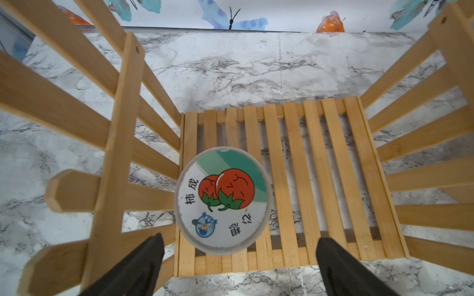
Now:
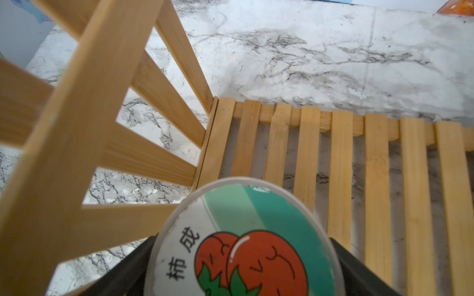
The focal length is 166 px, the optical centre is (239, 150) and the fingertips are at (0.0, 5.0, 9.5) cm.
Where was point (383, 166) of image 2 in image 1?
[298, 133]
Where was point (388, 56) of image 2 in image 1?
[292, 64]
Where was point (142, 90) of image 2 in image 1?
[141, 116]
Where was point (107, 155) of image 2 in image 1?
[134, 155]
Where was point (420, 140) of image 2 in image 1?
[314, 113]
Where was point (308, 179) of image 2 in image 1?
[257, 154]
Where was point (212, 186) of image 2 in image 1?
[198, 156]
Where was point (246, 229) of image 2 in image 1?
[221, 170]
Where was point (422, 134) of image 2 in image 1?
[315, 109]
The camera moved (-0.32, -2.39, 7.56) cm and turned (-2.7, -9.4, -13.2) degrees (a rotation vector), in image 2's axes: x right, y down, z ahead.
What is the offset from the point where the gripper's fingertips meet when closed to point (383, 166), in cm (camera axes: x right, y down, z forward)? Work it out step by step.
In image 1: (298, 133)
Lens distortion: small
Without the rotation = (298, 133) rotated by (2.7, 9.4, 13.2) degrees = (335, 142)
Shift in x = 335 - 383 = -48 px
Pixels from centre = 335 - 239 = 96 px
Depth = (focal length × move right - pixels from centre × move ahead) / shift = (166 × (-0.32) - 96 × 7.56) / (-48) = (-53.12 - 725.76) / (-48) = -778.88 / (-48) = 16.2 cm
Right of the camera ≈ 14.1 cm
Down from the camera ≈ 1.4 cm
From the fingertips = (right, down, depth) - fingertips = (14.1, 1.4, 16.2) - (0.0, 5.0, 9.5) = (14.1, -3.6, 6.7) cm
Between the fingers? no
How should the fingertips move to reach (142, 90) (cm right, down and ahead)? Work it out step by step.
In image 1: (141, 116)
Lens distortion: small
Without the rotation = (141, 116) rotated by (2.7, 9.4, 13.2) degrees = (184, 93)
Shift in x = 184 - 142 = 42 px
Pixels from centre = 184 - 239 = -55 px
Depth = (focal length × move right - pixels from centre × move ahead) / shift = (166 × (-0.32) - (-55) × 7.56) / 42 = (-53.12 - (-415.8)) / 42 = 362.68 / 42 = 8.6 cm
Right of the camera ≈ -5.0 cm
Down from the camera ≈ -2.9 cm
From the fingertips = (right, down, depth) - fingertips = (-5.0, -2.9, 8.6) - (0.0, 5.0, 9.5) = (-5.0, -7.9, -0.9) cm
Between the fingers? no
